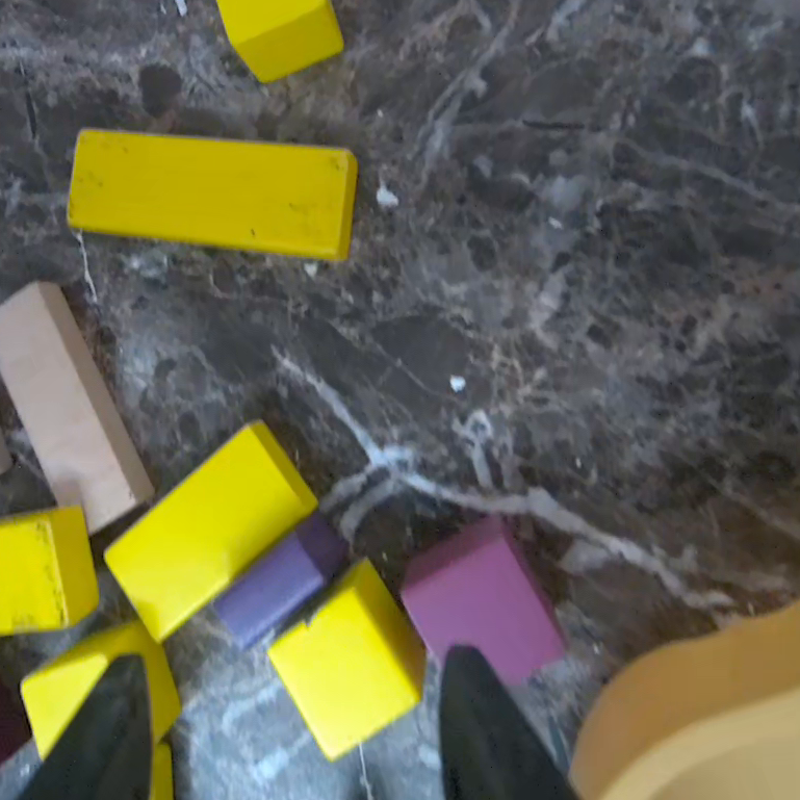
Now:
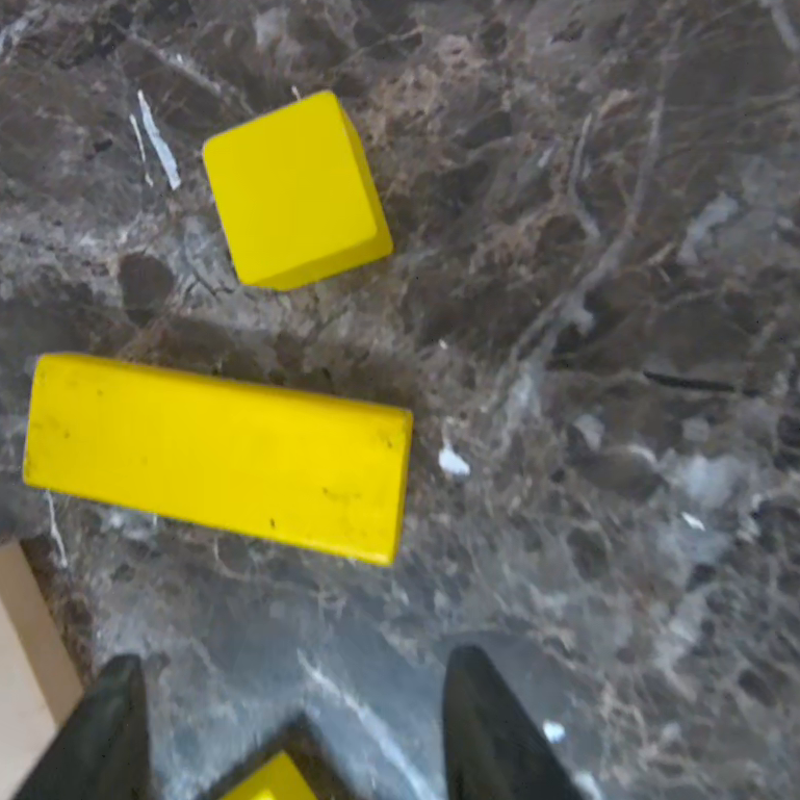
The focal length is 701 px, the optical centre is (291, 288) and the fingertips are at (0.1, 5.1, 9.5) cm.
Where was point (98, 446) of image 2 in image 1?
[124, 191]
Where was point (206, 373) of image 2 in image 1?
[205, 137]
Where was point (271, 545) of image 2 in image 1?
[252, 266]
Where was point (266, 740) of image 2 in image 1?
[247, 413]
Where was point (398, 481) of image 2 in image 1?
[343, 192]
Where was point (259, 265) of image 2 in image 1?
[245, 28]
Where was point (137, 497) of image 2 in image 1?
[154, 227]
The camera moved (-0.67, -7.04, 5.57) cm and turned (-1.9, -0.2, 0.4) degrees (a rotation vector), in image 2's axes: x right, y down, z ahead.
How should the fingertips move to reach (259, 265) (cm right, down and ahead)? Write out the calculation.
Same point in image 1: (245, 28)
Lens distortion: small, but non-square pixels can throw off triangulation
Depth by eye: about 14.1 cm
Right of the camera = (x - centre x) * depth / focal length = (259 - 291) * 14.1 / 701 = -0.6 cm
Down from the camera = (y - centre y) * depth / focal length = (265 - 288) * 14.1 / 701 = -0.5 cm
Offset = (right, down, depth) - fingertips = (-0.6, -0.5, 14.1) - (0.1, 5.1, 9.5) = (-0.7, -5.6, 4.6) cm
Between the fingers? no
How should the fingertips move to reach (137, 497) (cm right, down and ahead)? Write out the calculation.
Same point in image 1: (154, 227)
Lens distortion: small
With the camera's turn undone = (154, 227) rotated by (1.9, 0.2, -0.4) degrees = (156, 205)
Disparity in y = 205 - 497 = -292 px
Pixels from centre = 205 - 288 = -83 px
Depth = (focal length * move down - pixels from centre * move ahead) / disparity = (701 * (-7.04) - (-83) * 5.57) / (-292) = (-4935.04 - (-462.31)) / (-292) = -4472.73 / (-292) = 15.3 cm
Right of the camera: about -3.4 cm
Down from the camera: about 4.3 cm
Offset = (right, down, depth) - fingertips = (-3.4, 4.3, 15.3) - (0.1, 5.1, 9.5) = (-3.5, -0.8, 5.8) cm
Between the fingers? no
